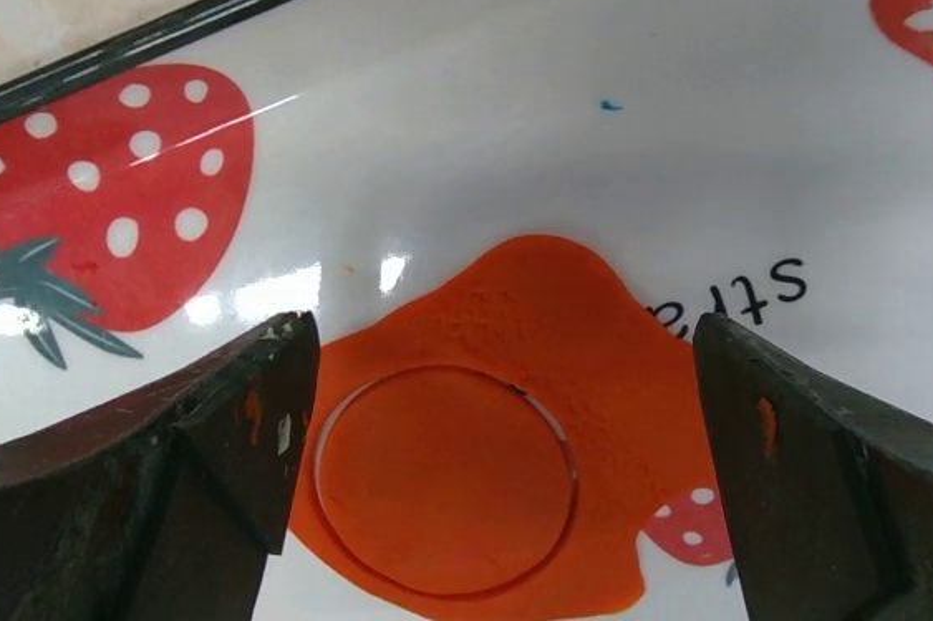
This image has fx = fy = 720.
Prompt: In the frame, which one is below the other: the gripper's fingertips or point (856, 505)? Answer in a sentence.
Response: Point (856, 505) appears below the gripper's fingertips in the frame.

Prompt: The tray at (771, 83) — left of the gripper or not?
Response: No.

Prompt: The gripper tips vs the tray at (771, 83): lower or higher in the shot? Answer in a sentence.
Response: In the shot, the gripper tips appear lower than the tray at (771, 83).

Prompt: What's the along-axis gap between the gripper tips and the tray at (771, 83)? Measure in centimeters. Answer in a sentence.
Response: Counting only the direction the gripper points, the tray at (771, 83) is ahead of the jaw tips by 4.4 cm.

